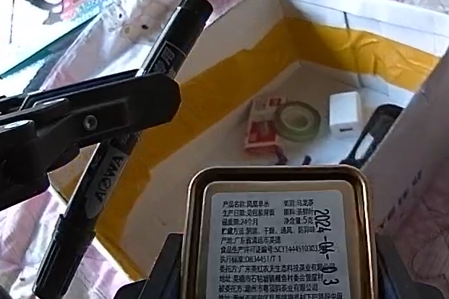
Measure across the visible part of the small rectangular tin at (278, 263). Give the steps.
True size ~ 4.7 cm
Opposite edges: (181, 263), (374, 263)
Size in the image = 374 - 181 = 193 px
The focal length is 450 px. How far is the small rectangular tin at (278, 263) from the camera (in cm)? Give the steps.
Depth = focal length * true size / size in the image = 450 * 4.7 / 193 = 11.0 cm
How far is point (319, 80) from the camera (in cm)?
50.4
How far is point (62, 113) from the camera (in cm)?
12.2
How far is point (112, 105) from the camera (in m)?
0.138
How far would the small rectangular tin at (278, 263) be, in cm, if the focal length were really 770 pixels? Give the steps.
Depth = focal length * true size / size in the image = 770 * 4.7 / 193 = 18.8 cm
